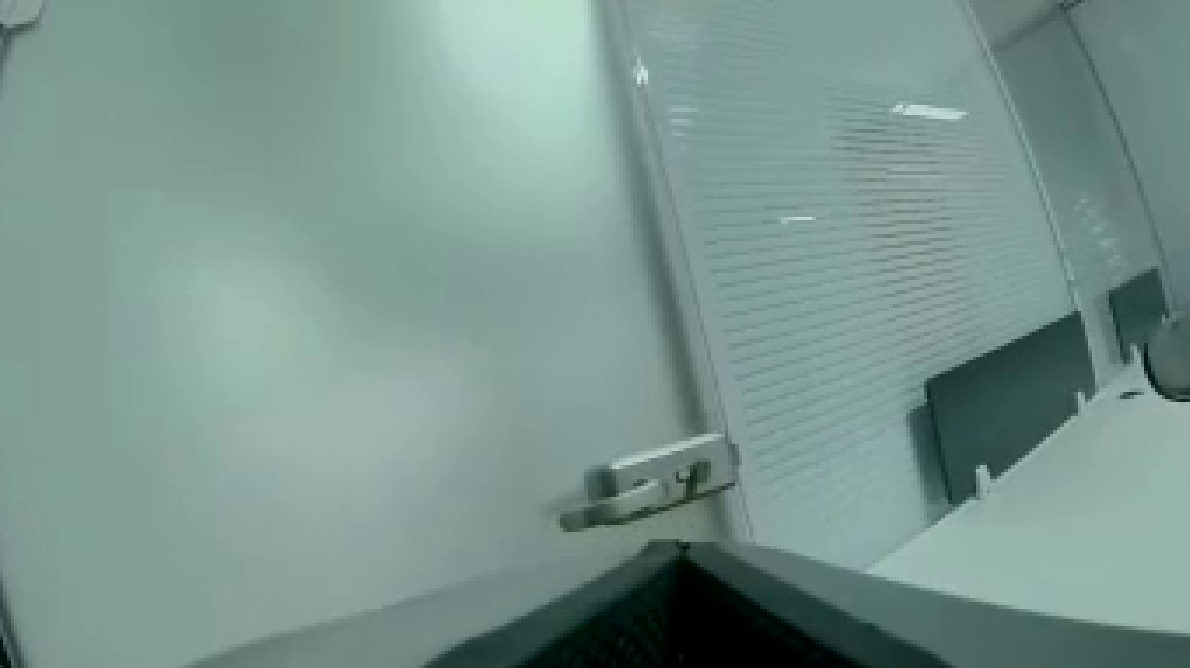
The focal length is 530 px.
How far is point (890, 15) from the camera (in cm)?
115.3
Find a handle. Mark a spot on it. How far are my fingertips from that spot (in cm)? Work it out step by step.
Where the fingertips would meet: at (703, 534), depth ≈ 11.0 cm
Handle: at (652, 491), depth ≈ 59.4 cm
Forward = object depth - fingertip depth = 59.4 - 11.0 = 48.4 cm
Right of the fingertips ≈ -2.5 cm
Down from the fingertips ≈ 18.1 cm
Total distance = √(forward² + right² + down²) = √(48.4² + (-2.5)² + 18.1²) = 51.7 cm
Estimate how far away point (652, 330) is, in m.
0.681
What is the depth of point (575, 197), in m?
0.667
